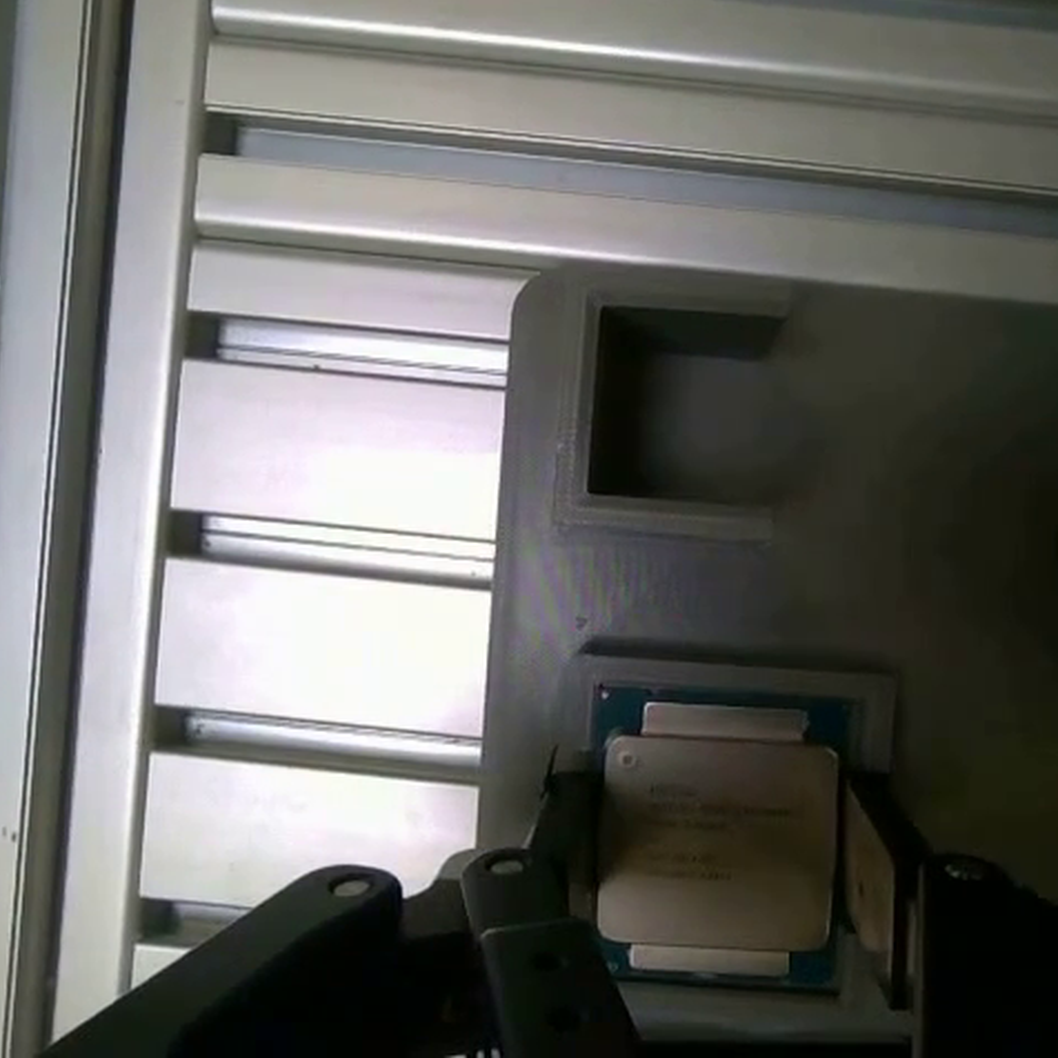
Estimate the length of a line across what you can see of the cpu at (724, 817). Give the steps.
True size: about 5.4 cm
Edges: (713, 981), (734, 687)
Apparent size = sqrt((734 - 713)^2 + (981 - 687)^2) = 295 px
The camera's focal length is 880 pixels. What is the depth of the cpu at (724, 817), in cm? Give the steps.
Depth = focal length * true size / apparent size = 880 * 5.4 / 295 = 16.1 cm
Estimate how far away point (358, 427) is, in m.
0.173
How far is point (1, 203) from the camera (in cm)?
17.4
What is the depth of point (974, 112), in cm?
17.0
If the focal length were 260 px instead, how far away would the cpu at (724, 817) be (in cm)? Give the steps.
Depth = focal length * true size / apparent size = 260 * 5.4 / 295 = 4.8 cm
